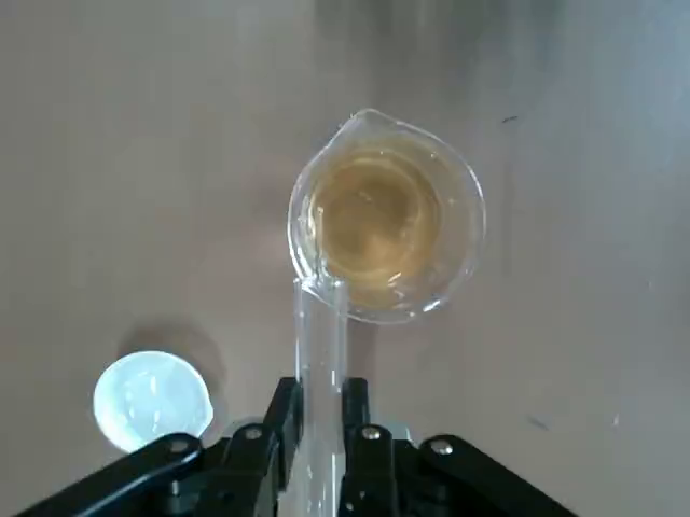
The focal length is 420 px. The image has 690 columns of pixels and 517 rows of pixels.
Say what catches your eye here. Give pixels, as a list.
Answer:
- clear test tube (321, 345)

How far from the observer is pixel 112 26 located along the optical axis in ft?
0.752

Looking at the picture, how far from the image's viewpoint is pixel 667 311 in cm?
28.3

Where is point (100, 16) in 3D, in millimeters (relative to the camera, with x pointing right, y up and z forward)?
(-135, 136, 228)

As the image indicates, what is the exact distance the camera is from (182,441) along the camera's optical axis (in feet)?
0.346

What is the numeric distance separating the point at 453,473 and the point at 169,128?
231 mm

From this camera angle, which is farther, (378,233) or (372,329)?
(372,329)

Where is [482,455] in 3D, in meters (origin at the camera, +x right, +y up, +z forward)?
(0.033, -0.046, 0.100)

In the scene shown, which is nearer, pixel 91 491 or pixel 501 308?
pixel 91 491

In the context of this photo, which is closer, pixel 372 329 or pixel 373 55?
pixel 373 55

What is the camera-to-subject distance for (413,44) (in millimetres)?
242

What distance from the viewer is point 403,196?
24.1 centimetres

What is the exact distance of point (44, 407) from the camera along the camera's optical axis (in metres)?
0.263

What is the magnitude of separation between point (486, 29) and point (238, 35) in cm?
14.4

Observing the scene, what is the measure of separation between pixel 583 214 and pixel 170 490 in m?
0.271

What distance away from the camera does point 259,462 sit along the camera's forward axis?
9.7cm

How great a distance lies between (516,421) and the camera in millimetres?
289

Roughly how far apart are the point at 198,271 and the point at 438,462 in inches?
7.80
